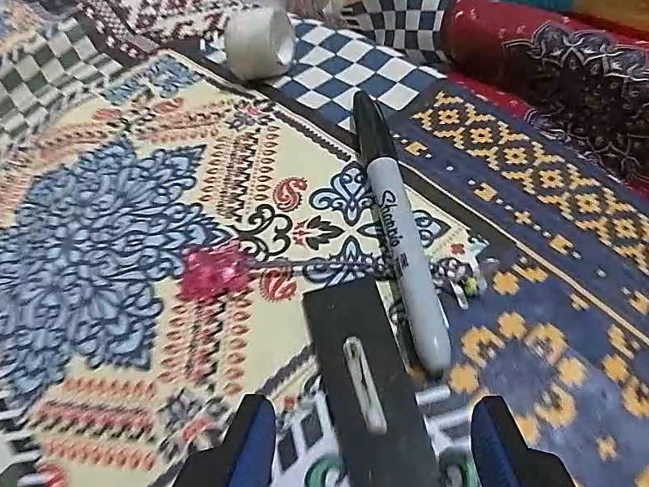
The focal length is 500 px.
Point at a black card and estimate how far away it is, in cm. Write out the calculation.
Pixel: (384, 444)
Edges: (328, 408), (414, 384)
Apparent span = √((414 − 328)² + (408 − 384)²) = 89 px
True span ≈ 2.6 cm
Depth = focal length × true span / apparent span = 500 × 2.6 / 89 = 14.6 cm
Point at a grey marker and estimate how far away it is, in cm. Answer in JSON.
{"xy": [403, 241], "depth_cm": 16.5}
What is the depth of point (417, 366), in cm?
15.2
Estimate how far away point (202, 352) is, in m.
0.16
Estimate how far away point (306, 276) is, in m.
0.17
